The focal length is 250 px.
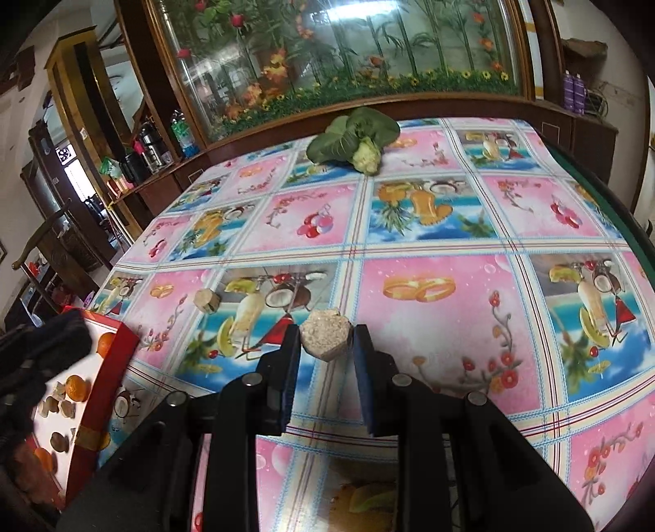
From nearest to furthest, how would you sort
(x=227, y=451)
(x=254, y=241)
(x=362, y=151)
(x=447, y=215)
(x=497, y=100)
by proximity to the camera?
(x=227, y=451)
(x=447, y=215)
(x=254, y=241)
(x=362, y=151)
(x=497, y=100)

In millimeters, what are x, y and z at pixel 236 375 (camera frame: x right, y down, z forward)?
(-63, 75, 161)

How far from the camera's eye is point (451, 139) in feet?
1.092

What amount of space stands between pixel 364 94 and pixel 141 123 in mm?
1696

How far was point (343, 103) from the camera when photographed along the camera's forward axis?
3.216 ft

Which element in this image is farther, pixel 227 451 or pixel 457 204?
pixel 457 204

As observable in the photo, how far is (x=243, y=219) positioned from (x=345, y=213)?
5.81 inches

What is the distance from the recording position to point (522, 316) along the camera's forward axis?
129 millimetres

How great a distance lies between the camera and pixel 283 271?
0.738ft

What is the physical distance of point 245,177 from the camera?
45.2cm

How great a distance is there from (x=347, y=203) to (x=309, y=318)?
0.633 ft

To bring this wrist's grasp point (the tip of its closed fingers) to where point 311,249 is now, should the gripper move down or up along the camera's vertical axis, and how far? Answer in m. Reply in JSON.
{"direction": "up", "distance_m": 0.056}

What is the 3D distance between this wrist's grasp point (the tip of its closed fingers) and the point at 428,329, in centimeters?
6.8

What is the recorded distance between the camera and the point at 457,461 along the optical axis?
5.2 cm

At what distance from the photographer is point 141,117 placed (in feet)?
4.233

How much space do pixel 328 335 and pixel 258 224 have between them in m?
0.227

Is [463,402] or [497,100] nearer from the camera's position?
[463,402]

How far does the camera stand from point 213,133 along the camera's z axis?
1.214 m

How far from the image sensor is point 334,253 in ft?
0.738

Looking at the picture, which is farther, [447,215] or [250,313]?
[447,215]

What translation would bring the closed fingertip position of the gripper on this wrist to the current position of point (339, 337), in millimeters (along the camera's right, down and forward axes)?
(6, -5, -17)

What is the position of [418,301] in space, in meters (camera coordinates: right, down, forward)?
(0.065, 0.022, 0.166)

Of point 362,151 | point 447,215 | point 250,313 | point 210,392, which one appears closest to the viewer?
point 210,392

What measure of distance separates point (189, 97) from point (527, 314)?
161.8 centimetres

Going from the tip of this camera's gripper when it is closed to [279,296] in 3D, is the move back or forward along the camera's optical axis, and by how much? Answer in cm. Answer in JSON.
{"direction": "forward", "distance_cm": 7.6}

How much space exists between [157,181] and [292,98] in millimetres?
939

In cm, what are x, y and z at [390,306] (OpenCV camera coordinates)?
(4.5, 2.6, 17.0)
